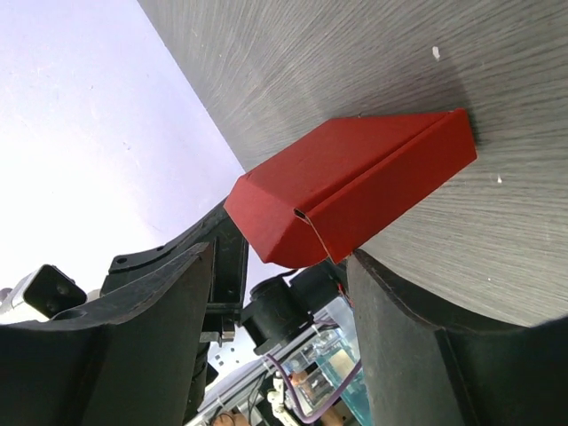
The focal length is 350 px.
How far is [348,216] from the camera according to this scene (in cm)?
13.7

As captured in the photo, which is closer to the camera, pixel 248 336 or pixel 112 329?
pixel 112 329

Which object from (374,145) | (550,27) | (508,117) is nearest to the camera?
(550,27)

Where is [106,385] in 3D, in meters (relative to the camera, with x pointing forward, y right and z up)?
(0.065, -0.034, -0.033)

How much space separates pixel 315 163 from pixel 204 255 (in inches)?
2.90

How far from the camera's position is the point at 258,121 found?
41.3 cm

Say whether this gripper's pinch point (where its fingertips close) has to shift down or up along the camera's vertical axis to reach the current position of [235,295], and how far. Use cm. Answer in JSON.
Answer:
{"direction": "down", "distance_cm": 4.4}

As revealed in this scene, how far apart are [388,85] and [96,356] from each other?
172 millimetres

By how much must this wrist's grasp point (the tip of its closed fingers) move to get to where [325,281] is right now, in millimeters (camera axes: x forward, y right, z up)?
(348, 60, -81)

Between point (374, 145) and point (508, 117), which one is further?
point (374, 145)

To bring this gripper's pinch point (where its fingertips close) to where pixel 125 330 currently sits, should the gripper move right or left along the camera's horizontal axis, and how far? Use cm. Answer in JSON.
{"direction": "left", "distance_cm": 3.0}

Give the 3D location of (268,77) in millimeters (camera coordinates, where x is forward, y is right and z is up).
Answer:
(309, -15, 120)

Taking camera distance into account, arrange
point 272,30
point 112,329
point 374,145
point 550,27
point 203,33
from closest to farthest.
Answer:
point 112,329, point 550,27, point 374,145, point 272,30, point 203,33

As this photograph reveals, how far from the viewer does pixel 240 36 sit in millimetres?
308

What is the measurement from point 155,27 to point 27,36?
0.234 m

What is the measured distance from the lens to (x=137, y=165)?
2.307 ft

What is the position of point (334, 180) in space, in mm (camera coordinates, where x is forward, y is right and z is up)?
(142, 20, 13)

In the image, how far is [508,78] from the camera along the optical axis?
4.77 inches

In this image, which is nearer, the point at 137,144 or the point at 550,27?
the point at 550,27

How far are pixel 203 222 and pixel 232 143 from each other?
0.402m

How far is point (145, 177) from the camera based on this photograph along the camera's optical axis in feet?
2.333

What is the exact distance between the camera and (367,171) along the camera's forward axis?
13.8cm

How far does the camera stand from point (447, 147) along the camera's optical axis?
14.4 cm

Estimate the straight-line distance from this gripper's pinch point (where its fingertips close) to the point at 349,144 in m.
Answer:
0.069

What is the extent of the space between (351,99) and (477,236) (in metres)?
0.108

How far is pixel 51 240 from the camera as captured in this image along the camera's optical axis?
2.210 ft

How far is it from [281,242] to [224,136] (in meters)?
0.549
